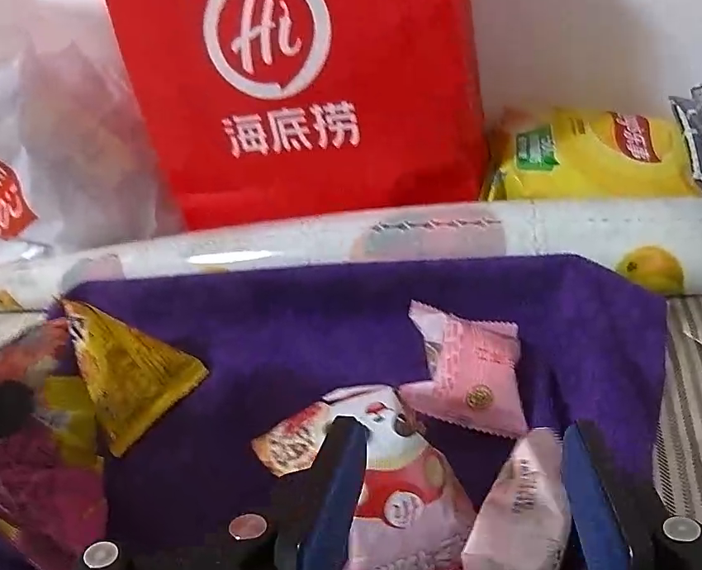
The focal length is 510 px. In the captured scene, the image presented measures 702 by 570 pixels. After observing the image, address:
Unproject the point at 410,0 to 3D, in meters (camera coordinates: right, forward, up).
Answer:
(0.023, 0.231, 0.145)

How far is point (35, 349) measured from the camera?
0.563ft

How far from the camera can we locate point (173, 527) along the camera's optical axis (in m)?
0.204

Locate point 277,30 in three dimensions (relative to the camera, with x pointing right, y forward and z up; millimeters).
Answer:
(-48, 263, 143)

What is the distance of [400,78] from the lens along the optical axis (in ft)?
0.857

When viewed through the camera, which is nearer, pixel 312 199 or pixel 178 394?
pixel 178 394

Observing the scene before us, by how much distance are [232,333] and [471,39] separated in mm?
223

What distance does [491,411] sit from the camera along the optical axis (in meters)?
0.196

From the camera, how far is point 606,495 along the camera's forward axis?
7.8 cm

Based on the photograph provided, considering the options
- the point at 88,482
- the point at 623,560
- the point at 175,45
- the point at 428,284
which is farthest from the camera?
the point at 175,45

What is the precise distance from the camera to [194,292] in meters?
0.300

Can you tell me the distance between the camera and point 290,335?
0.278 metres

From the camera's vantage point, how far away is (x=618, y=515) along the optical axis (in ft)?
0.236

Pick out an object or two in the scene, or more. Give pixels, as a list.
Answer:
- pale pink wrapped snack pouch [521, 549]

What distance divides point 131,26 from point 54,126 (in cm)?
10.4

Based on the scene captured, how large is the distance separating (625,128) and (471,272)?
175 mm

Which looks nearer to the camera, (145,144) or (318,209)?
(318,209)

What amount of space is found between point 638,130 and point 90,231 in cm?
41.9
